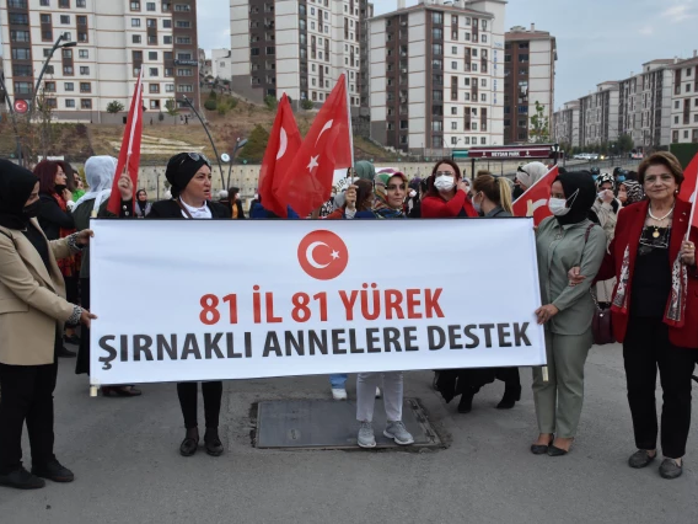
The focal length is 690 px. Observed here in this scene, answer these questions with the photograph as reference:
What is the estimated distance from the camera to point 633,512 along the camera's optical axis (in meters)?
3.93

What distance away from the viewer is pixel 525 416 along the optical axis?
18.4 ft

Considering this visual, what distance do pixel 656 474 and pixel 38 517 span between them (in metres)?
3.74

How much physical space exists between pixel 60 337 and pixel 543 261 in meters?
3.23

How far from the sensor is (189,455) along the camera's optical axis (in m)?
4.68

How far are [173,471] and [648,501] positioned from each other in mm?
2894

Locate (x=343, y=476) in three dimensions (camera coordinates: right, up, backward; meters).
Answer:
(-0.04, -1.35, -4.37)

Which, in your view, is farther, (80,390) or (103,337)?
(80,390)

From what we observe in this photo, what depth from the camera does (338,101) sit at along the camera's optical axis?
6027 mm

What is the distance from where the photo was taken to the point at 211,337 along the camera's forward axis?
170 inches

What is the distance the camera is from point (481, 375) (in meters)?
5.64

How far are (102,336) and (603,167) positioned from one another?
51.9 m

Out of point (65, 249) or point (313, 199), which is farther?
point (313, 199)

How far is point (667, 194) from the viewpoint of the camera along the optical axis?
4.39 meters

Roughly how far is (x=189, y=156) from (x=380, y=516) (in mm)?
2596

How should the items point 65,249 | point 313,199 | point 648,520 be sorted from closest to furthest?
point 648,520 → point 65,249 → point 313,199

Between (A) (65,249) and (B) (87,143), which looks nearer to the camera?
(A) (65,249)

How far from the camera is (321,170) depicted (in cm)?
578

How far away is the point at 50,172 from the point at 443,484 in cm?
479

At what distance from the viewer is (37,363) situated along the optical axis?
4.03 meters

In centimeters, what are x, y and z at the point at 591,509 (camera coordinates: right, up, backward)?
(138, -141, -396)

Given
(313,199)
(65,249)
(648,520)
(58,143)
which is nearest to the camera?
(648,520)

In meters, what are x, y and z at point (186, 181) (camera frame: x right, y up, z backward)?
(-1.09, 0.54, -4.64)
